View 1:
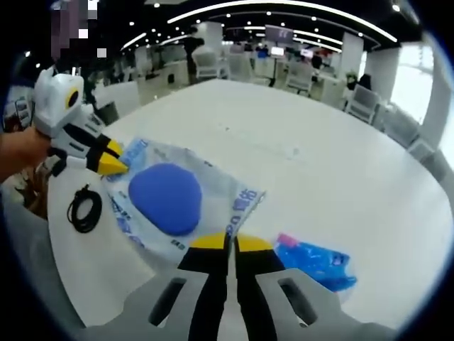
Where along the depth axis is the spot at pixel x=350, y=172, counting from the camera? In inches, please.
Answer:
11.4 in
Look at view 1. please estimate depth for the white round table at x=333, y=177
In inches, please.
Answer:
11.1 in
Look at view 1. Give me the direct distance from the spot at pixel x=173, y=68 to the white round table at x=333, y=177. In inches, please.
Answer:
190.1 in
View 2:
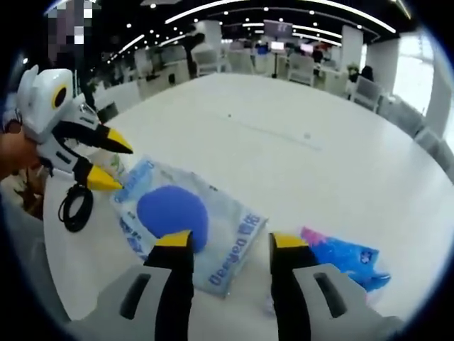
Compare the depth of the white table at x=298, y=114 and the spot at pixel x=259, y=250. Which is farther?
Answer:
the white table at x=298, y=114
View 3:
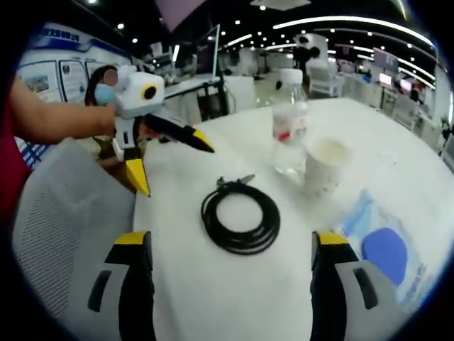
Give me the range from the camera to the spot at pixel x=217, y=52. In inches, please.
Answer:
17.8 in
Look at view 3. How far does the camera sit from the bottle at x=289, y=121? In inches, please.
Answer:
7.7 in
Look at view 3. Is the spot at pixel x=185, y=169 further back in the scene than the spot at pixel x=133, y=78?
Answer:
yes
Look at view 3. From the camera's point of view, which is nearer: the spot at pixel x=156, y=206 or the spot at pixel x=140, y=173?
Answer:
the spot at pixel x=140, y=173
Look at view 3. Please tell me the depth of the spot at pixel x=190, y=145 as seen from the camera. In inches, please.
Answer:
10.1 in
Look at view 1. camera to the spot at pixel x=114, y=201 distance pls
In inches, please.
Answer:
6.0 in
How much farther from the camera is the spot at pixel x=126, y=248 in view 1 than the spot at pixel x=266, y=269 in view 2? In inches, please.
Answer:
1.7 in
